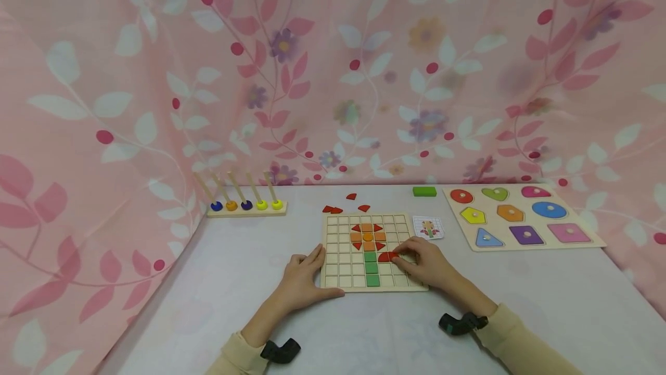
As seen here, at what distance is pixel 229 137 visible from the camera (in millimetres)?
630

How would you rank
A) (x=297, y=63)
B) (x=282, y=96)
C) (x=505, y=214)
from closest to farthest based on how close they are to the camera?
1. (x=297, y=63)
2. (x=282, y=96)
3. (x=505, y=214)

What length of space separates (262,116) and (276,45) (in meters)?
0.175

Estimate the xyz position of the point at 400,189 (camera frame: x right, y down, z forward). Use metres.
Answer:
(0.190, 0.004, 0.712)

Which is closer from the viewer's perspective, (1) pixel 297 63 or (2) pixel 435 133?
(1) pixel 297 63

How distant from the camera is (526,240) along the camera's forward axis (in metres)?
0.559

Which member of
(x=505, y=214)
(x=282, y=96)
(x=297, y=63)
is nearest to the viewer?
(x=297, y=63)

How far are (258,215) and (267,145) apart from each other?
21.4cm

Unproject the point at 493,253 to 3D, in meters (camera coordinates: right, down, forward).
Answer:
(0.357, 0.164, 0.549)

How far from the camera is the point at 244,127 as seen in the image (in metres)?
0.644

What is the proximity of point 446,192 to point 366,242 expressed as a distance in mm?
294

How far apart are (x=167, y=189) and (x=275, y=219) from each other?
0.848 ft

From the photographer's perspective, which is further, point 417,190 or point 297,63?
point 417,190

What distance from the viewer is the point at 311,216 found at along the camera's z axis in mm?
652

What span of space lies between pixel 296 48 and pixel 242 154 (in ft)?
1.063

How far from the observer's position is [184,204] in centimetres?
54.0

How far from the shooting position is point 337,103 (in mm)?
576

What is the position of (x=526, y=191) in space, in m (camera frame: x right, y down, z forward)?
(0.527, 0.012, 0.669)

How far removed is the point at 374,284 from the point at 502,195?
453mm

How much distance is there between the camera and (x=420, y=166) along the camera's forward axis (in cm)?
70.6

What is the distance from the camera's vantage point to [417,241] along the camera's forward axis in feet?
1.728

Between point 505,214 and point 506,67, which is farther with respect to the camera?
point 505,214

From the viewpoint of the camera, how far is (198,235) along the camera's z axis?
2.052 feet
